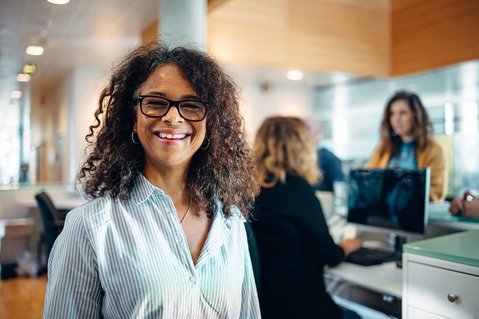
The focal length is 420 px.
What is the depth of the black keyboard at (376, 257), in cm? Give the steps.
Edge pixels: (348, 255), (400, 259)
Real span ≈ 25.9 cm
Apparent span = √((400 − 348)² + (259 − 255)²) = 52 px
Depth = focal length × real span / apparent span = 420 × 25.9 / 52 = 209.2 cm
